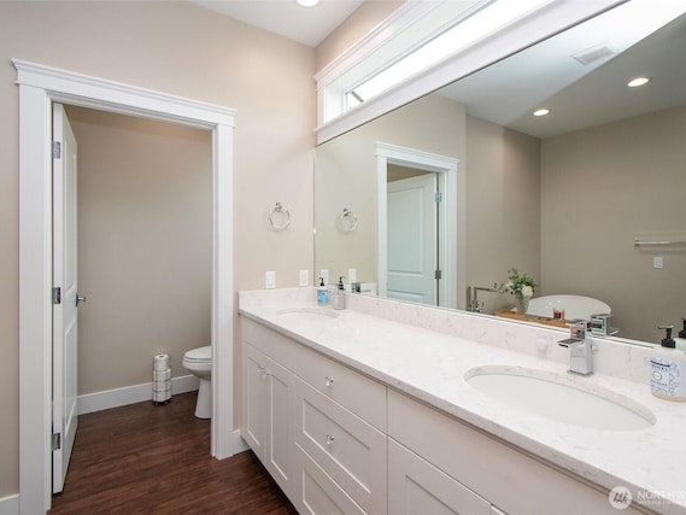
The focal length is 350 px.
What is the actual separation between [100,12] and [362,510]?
2.59 m

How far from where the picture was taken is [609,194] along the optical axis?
1.16 metres

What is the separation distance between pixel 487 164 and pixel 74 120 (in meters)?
3.00

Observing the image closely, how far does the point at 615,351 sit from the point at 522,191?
26.1 inches

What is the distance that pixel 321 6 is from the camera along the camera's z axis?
211cm

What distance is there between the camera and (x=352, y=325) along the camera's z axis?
180cm

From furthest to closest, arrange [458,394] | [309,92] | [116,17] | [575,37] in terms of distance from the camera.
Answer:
[309,92] > [116,17] > [575,37] > [458,394]

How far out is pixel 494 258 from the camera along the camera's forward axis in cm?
153

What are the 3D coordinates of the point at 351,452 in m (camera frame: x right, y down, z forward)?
(0.03, 0.68, 1.24)

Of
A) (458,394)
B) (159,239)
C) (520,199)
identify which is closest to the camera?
(458,394)

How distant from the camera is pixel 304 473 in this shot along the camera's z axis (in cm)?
151

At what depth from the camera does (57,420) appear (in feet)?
5.86

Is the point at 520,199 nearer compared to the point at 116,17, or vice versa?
the point at 520,199

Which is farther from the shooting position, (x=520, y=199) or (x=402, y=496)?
(x=520, y=199)

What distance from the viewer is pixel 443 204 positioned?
1.79 metres

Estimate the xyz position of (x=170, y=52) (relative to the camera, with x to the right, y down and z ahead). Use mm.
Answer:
(-1003, -1191, 2019)

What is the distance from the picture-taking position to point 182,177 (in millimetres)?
3148

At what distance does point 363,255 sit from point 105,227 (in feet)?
6.98

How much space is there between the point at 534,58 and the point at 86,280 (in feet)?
10.6

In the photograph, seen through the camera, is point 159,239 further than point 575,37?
Yes

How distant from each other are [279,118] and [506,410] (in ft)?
7.20

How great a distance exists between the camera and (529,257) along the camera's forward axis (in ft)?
4.56

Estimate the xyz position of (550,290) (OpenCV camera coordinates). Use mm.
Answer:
(775, 122, 1340)
